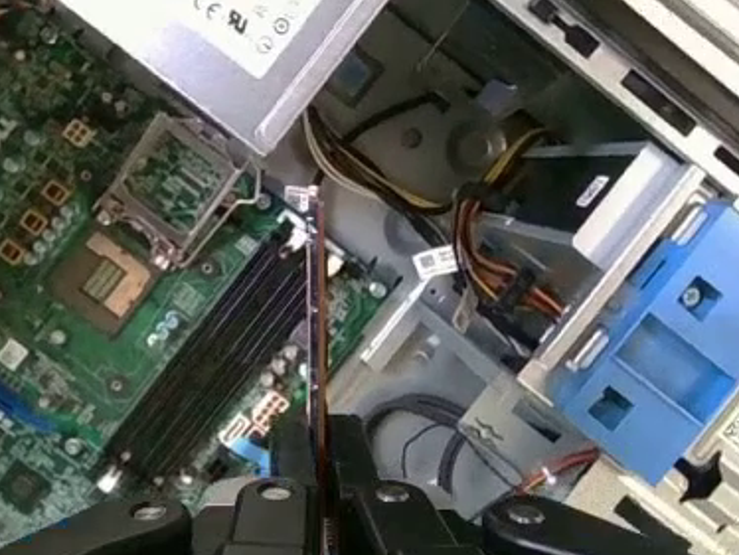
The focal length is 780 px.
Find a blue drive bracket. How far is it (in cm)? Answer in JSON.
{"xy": [702, 311], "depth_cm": 23.9}
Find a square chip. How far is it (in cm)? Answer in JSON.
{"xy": [20, 484], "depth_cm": 39.7}
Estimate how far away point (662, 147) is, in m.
0.24
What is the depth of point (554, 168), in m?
0.30
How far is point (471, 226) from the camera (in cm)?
35.3
